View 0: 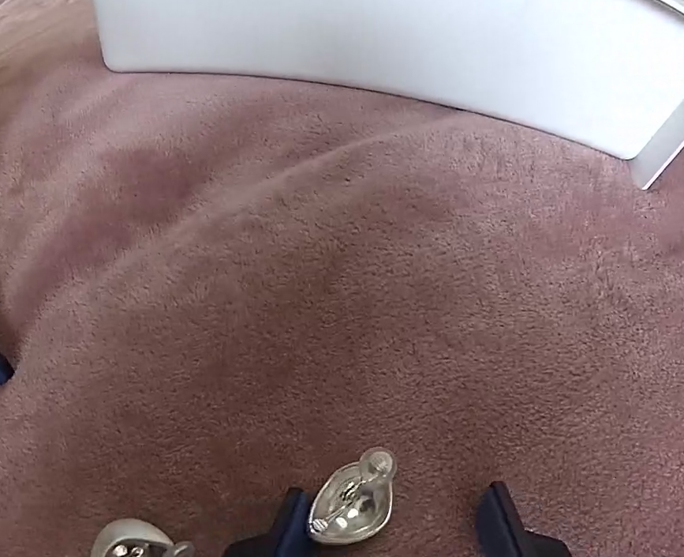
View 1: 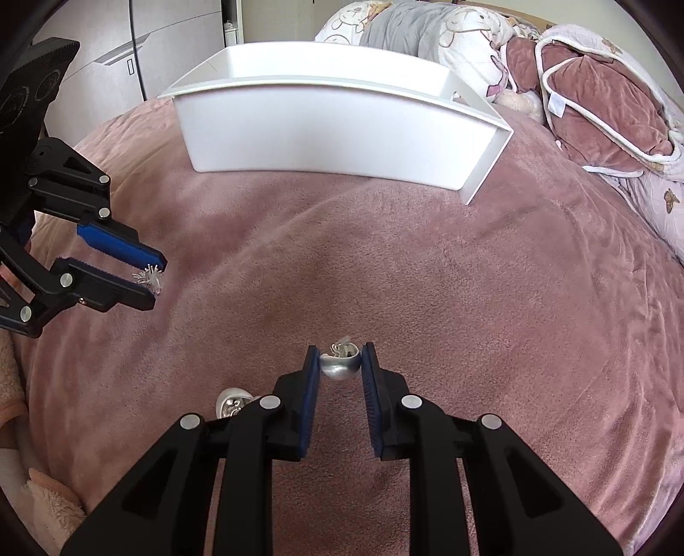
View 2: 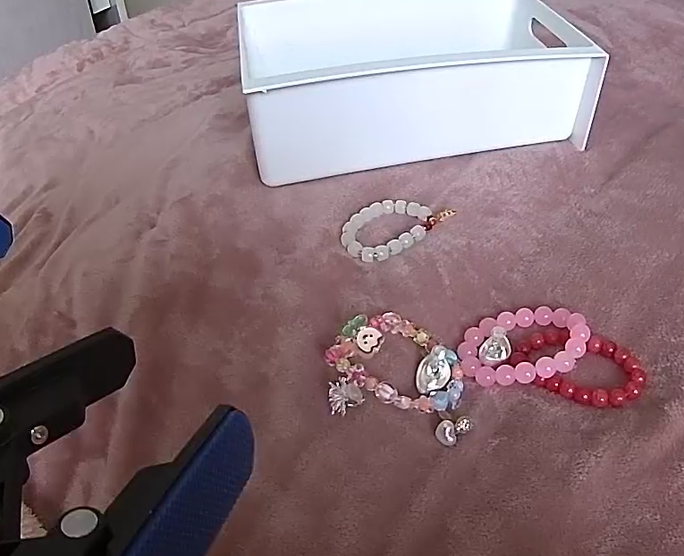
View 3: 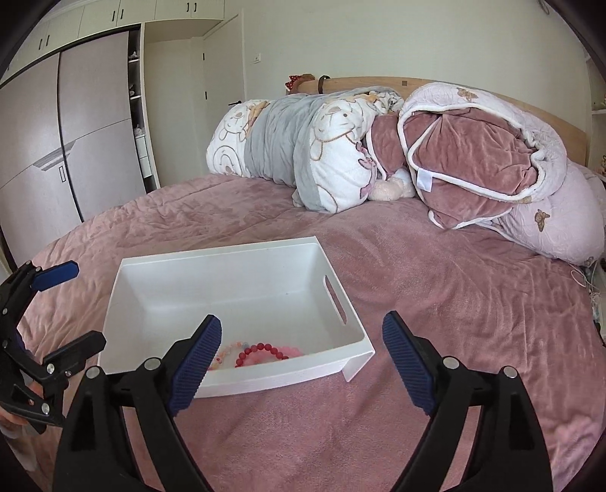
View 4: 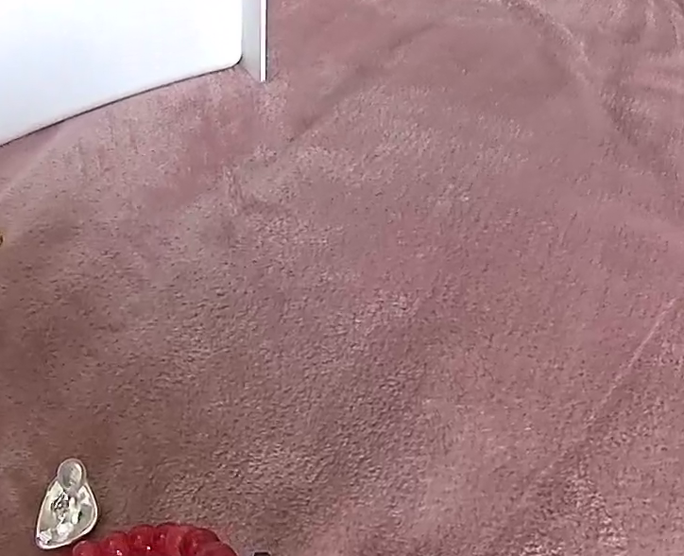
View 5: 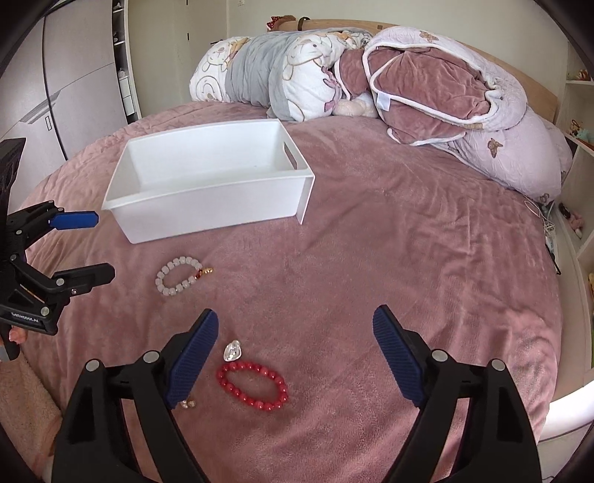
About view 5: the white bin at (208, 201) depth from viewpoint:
28.4 cm
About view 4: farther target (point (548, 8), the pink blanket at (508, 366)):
point (548, 8)
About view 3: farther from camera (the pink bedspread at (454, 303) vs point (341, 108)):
point (341, 108)
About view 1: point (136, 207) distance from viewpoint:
17.8 cm
